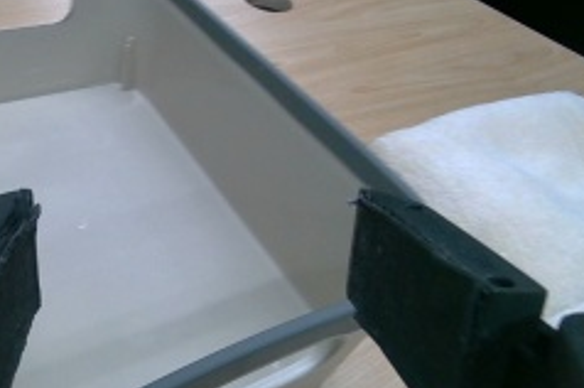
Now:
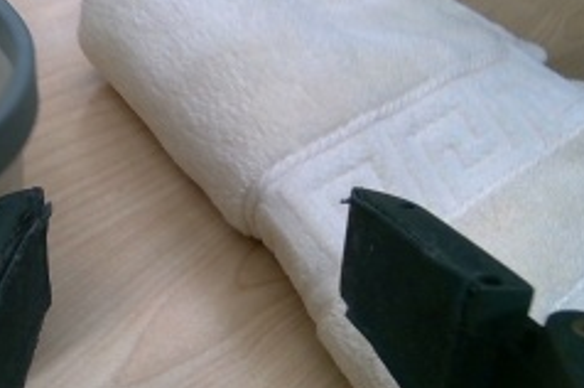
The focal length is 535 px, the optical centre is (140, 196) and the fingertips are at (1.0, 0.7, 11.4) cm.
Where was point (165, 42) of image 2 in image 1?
[452, 208]
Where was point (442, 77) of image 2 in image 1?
out of view
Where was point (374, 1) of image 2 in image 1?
out of view
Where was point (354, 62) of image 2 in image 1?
out of view
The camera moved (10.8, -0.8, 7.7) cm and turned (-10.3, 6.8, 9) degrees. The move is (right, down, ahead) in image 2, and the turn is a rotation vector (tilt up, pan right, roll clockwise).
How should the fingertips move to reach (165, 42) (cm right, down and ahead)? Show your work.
In image 1: (452, 208)
Lens distortion: small
Corrected for the turn = (452, 208) rotated by (10.3, -6.8, -9) degrees = (368, 71)
Shift in x = 368 - 165 = 203 px
Pixels from centre = 368 - 140 = 228 px
Depth = (focal length * move right - pixels from centre * move ahead) / shift = (535 * 10.8 - 228 * 7.7) / 203 = (5778 - 1755.6) / 203 = 4022.4 / 203 = 19.8 cm
Right of the camera = (x - centre x) * depth / focal length = (165 - 140) * 19.8 / 535 = 0.9 cm
Down from the camera = (y - centre y) * depth / focal length = (42 - 196) * 19.8 / 535 = -5.7 cm
Offset = (right, down, depth) - fingertips = (0.9, -5.7, 19.8) - (1.0, 0.7, 11.4) = (-0.1, -6.4, 8.4) cm
Between the fingers? no
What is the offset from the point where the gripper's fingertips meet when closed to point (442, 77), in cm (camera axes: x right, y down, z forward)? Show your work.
In image 1: out of view, so can't triangulate
Depth: about 19.8 cm
Right of the camera: about 11.3 cm
Down from the camera: about -4.5 cm
Offset = (right, down, depth) - fingertips = (11.3, -4.5, 19.8) - (1.0, 0.7, 11.4) = (10.3, -5.2, 8.4) cm
Between the fingers? no
